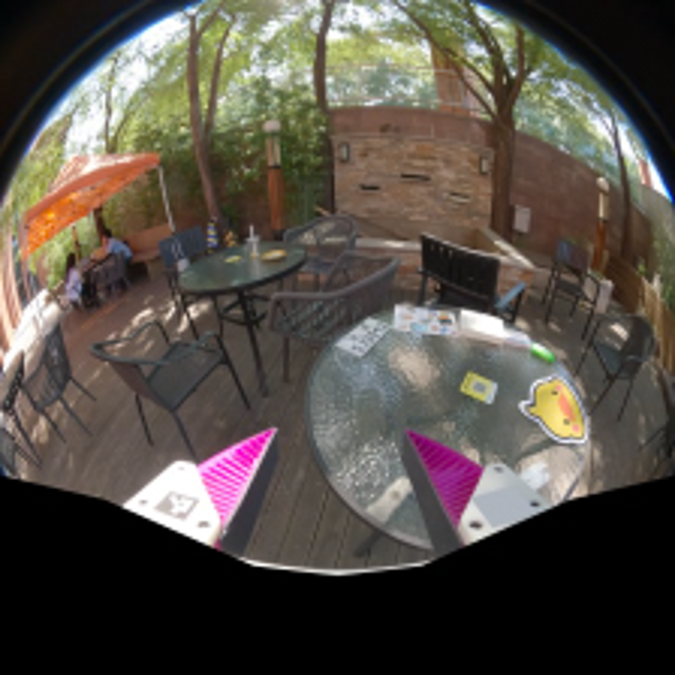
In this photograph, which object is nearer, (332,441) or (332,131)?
(332,441)

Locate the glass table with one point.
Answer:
(393,423)

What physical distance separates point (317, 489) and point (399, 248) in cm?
221.9

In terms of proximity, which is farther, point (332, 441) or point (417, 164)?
point (417, 164)

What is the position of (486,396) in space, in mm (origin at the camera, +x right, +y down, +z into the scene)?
(357, 143, 549)

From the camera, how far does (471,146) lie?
2.859 metres

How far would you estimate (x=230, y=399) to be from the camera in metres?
1.523

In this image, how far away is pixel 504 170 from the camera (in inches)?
109.87

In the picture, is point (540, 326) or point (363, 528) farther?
point (540, 326)

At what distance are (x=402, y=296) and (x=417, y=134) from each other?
2.967 meters

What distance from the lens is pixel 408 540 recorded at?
30.9cm

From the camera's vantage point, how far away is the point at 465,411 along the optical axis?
52.3 centimetres

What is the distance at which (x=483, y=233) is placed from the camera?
326.4 centimetres

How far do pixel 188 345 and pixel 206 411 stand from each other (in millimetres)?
432

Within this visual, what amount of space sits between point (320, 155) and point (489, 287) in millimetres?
3381

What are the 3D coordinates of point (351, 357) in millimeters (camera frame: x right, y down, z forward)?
(34, 53, 688)

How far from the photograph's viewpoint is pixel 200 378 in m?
1.103

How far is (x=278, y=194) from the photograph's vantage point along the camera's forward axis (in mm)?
3213
